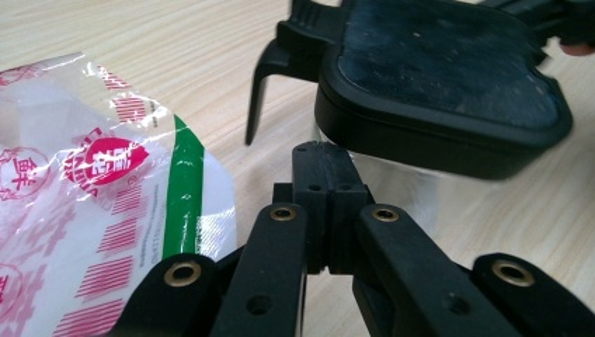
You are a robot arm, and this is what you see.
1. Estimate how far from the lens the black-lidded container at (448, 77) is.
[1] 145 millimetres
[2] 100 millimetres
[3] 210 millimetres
2
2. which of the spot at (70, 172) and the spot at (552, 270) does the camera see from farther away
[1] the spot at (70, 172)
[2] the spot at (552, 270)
2
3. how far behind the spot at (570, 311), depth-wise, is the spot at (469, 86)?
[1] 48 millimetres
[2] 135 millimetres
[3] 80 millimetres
1
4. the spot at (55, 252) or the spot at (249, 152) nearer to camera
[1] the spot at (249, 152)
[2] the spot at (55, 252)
2
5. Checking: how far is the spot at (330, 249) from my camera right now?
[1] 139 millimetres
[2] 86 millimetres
2
